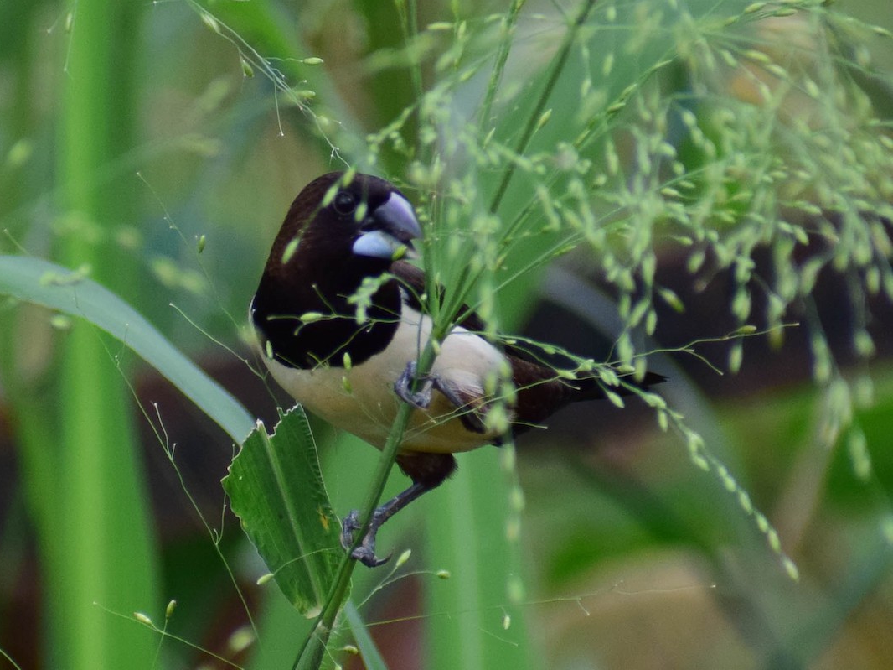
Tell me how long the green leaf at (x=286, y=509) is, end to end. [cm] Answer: ~3.7 cm
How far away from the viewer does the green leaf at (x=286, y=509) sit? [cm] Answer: ~29.9 cm
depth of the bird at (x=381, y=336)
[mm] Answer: ~371 mm
